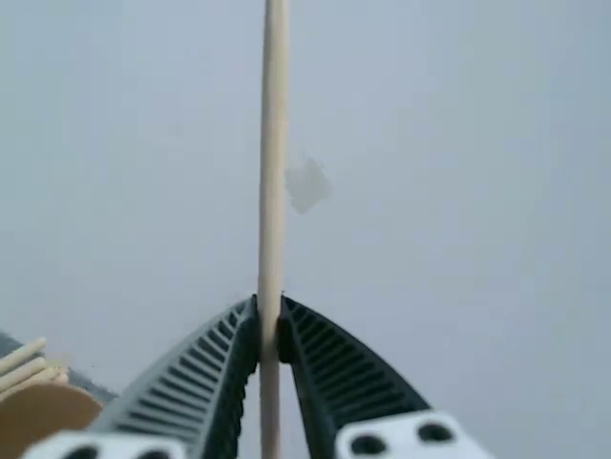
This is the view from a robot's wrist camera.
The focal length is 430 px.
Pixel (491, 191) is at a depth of 429 mm.
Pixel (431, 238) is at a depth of 433 mm.
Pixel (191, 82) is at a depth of 407 mm.
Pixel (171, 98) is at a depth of 408 mm.
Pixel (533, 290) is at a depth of 445 mm.
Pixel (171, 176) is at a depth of 417 mm.
